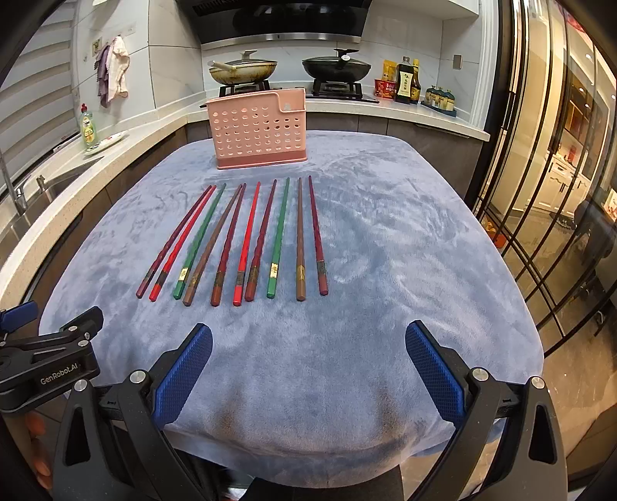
shallower of the spot at (x=360, y=82) and the spot at (x=338, y=126) ... the spot at (x=338, y=126)
the spot at (x=256, y=70) camera depth ... 772 millimetres
camera depth of the spot at (x=132, y=215) ... 335 millimetres
